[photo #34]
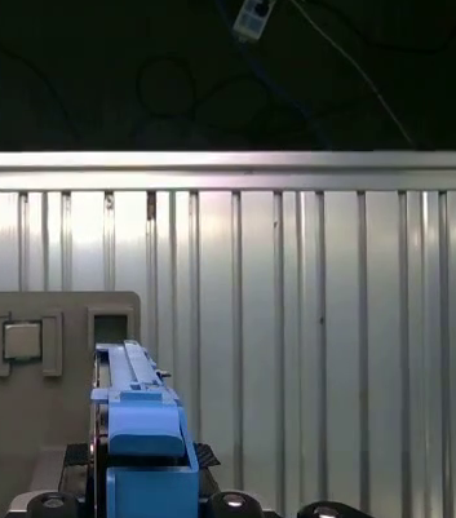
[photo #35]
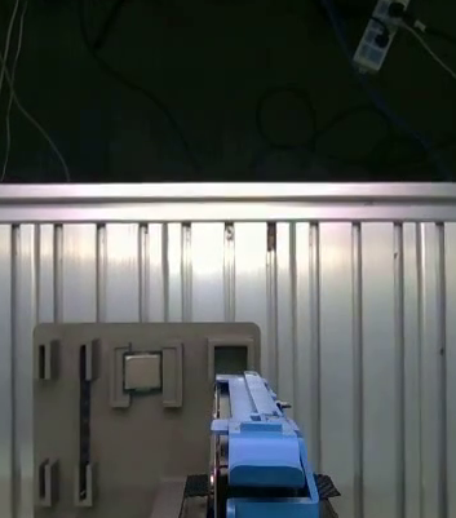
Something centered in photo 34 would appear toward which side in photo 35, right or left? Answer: right
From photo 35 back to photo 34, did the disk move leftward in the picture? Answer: yes
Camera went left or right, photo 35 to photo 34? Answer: right
